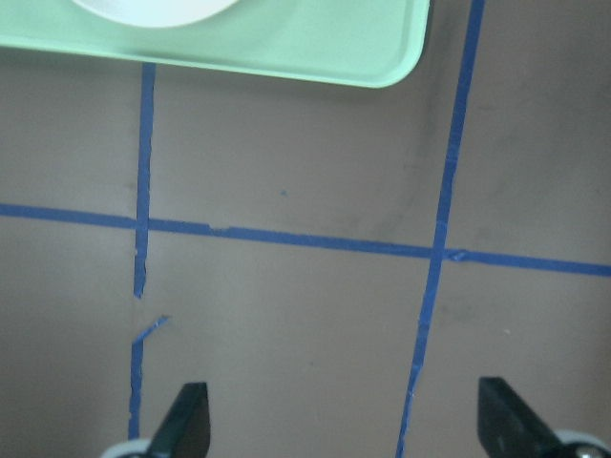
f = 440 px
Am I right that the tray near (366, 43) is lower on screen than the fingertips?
No

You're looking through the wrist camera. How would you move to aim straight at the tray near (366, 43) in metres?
Right: 0.030 m; up: 0.180 m

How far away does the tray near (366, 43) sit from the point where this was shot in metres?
Around 0.333 m

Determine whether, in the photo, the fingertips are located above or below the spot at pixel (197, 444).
Above

